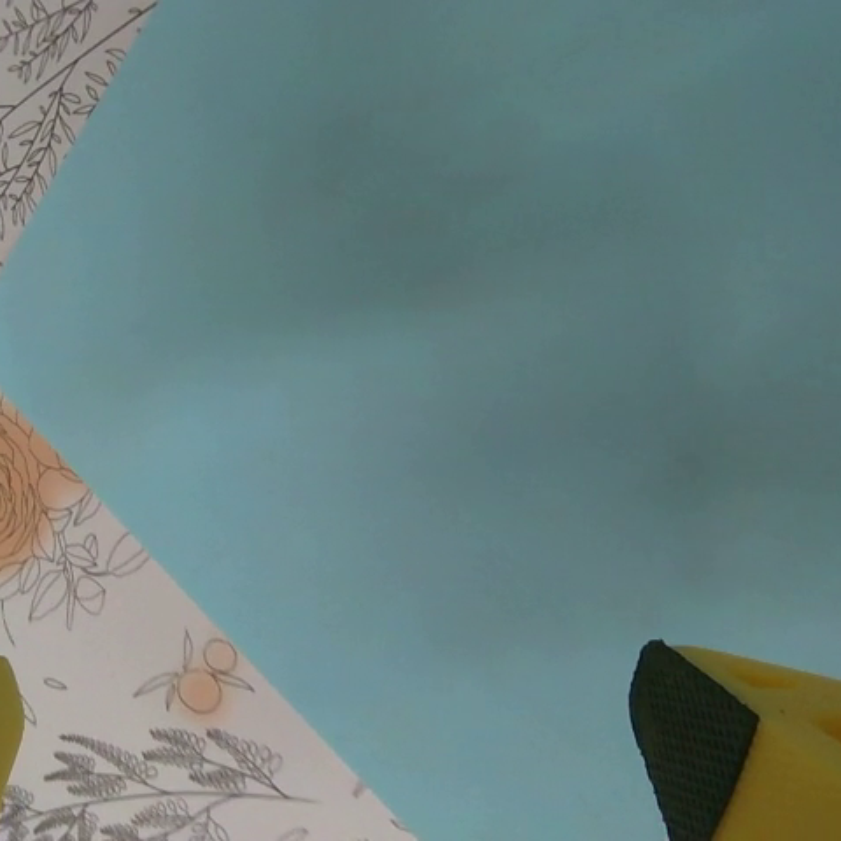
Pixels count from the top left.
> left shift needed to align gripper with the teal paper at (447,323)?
No
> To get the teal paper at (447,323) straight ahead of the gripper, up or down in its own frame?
Up
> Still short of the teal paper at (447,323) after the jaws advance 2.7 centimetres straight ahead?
Yes
